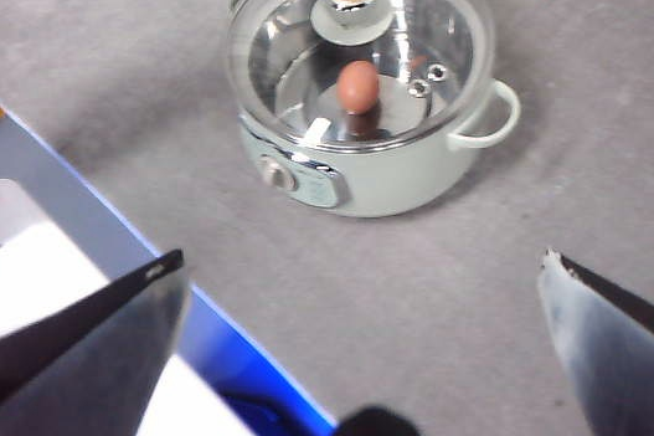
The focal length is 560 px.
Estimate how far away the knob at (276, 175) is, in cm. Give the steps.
Real span ~ 3.9 cm
Edge pixels: (259, 158), (290, 190)
Span in pixels = sqrt((290 - 259)**2 + (190 - 158)**2) = 45 px
Depth = focal length * real span / span in pixels = 560 * 3.9 / 45 = 48.5 cm
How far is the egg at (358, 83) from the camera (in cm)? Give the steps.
Real span ~ 5.0 cm
Edge pixels: (358, 61), (358, 113)
Span in pixels = 113 - 61 = 52 px
Depth = focal length * real span / span in pixels = 560 * 5.0 / 52 = 53.8 cm
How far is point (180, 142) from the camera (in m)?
0.617
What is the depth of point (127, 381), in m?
0.101
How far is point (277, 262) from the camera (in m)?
0.535
